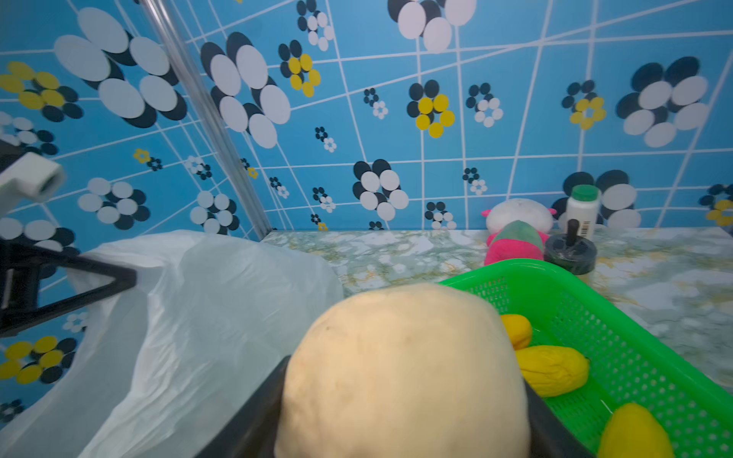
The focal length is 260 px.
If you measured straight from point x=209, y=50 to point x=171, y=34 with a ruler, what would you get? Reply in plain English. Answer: I'd say 3.5 inches.
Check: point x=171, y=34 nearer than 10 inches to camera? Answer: no
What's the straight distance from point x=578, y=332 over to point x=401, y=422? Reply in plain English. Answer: Roughly 14.6 inches.
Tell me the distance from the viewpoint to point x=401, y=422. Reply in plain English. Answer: It's roughly 2.2 inches from the lens.
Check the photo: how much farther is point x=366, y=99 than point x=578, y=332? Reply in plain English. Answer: Depth difference is 10.9 inches.
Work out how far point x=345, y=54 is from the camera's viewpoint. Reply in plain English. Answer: Around 22.3 inches.
